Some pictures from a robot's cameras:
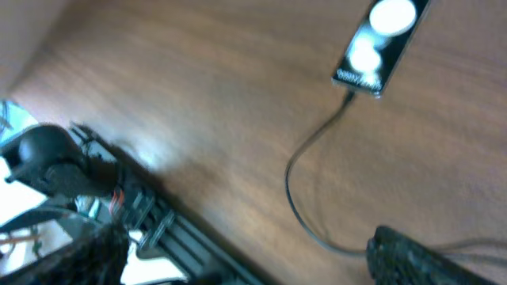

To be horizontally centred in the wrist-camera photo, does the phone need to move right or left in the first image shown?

Left.

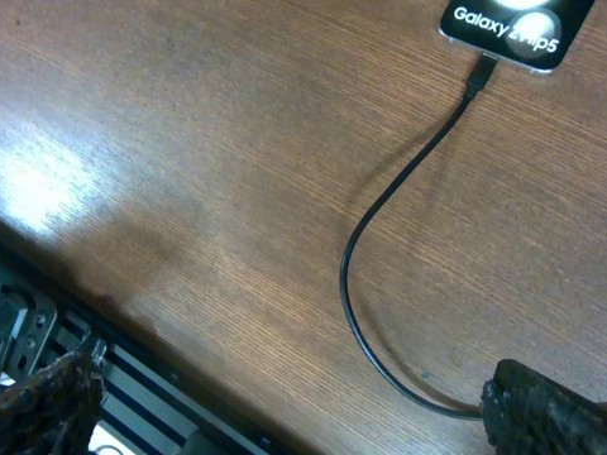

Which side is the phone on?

Right.

